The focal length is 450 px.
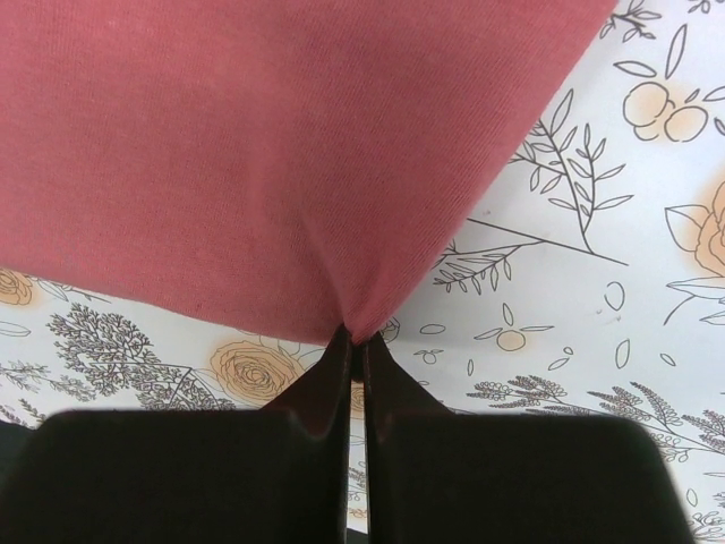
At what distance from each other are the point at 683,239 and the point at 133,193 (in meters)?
0.150

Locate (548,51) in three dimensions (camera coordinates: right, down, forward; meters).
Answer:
(0.039, -0.047, 0.092)

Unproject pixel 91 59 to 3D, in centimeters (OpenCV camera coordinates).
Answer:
(-6.5, -5.2, 10.6)

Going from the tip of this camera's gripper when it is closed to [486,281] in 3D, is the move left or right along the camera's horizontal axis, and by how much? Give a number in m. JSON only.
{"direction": "right", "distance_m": 0.038}

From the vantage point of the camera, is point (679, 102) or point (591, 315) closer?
point (679, 102)

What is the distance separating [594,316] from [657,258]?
0.080 feet

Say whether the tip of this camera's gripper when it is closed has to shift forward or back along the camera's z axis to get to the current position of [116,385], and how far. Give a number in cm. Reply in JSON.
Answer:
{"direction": "forward", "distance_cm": 5.0}

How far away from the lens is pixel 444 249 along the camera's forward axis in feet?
0.423

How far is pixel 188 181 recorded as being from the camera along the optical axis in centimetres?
12.3

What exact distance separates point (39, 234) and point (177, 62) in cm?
7.4

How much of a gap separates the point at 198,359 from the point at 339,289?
79 millimetres

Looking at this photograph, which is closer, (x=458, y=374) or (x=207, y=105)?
(x=207, y=105)

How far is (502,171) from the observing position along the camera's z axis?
11.2cm

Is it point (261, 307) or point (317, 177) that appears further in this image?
point (261, 307)

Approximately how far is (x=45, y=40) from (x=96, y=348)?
0.405 ft

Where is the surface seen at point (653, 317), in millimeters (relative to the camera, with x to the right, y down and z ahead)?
(86, 12, 131)

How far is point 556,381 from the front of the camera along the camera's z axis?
0.153m

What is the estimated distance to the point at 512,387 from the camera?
158 mm

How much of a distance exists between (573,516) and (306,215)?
0.103 m

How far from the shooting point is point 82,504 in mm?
30

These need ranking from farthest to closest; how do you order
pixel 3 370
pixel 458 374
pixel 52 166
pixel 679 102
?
pixel 3 370 > pixel 458 374 > pixel 52 166 > pixel 679 102

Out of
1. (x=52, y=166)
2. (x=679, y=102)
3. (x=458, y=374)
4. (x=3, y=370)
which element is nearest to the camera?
(x=679, y=102)

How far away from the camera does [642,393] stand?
150 mm

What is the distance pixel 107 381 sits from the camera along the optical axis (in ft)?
0.652

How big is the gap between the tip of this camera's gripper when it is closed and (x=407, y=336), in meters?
0.017

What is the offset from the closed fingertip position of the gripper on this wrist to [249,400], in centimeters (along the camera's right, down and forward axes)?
(-4.7, 3.3, 4.0)

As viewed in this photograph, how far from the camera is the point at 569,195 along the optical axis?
0.370ft
